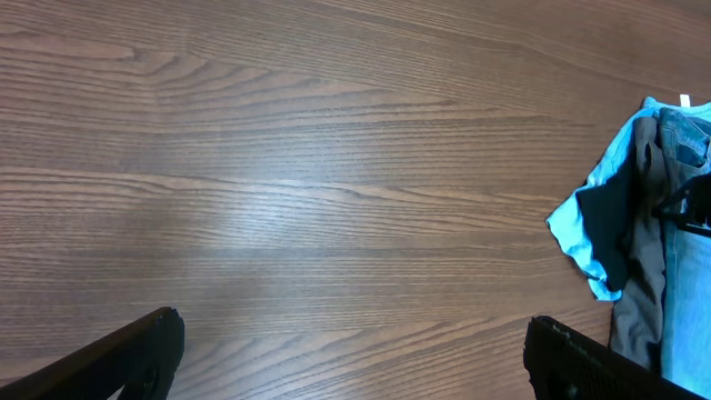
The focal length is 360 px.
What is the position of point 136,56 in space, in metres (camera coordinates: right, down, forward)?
(-0.214, -0.141, 0.348)

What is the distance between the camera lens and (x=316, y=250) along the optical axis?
39.5 cm

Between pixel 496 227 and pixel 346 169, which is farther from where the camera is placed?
pixel 496 227

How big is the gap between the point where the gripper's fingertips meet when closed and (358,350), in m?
0.337

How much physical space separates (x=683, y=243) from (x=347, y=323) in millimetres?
528

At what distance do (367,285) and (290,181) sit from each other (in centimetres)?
14.5

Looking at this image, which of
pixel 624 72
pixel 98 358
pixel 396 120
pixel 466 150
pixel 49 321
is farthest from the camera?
pixel 624 72

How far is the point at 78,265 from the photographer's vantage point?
0.318m

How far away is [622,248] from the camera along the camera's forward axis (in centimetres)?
54.3

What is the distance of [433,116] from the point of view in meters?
0.462

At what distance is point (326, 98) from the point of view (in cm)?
41.3

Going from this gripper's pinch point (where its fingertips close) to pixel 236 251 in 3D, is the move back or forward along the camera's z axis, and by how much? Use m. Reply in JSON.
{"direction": "forward", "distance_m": 0.271}

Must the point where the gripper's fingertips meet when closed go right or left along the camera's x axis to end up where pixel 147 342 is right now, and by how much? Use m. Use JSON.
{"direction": "left", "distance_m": 0.046}

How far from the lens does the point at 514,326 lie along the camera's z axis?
1.585 feet

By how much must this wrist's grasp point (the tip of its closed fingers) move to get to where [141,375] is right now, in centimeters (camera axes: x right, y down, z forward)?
(-4.7, 0.5, -1.6)

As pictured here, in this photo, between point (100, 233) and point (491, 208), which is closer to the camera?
point (100, 233)

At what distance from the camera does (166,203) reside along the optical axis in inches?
13.66

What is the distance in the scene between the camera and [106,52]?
339 mm

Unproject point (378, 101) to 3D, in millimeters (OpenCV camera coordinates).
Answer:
(26, -119, 436)

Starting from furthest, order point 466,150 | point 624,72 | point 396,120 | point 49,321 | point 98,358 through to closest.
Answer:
point 624,72, point 466,150, point 396,120, point 49,321, point 98,358

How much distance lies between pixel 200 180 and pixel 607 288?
58.0 centimetres

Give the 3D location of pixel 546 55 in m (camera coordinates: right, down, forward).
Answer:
(0.287, -0.221, 0.542)

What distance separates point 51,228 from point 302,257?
226 millimetres

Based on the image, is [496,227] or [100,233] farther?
[496,227]

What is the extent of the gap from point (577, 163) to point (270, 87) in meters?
0.463

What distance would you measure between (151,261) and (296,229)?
0.141 meters

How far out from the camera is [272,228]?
0.380 m
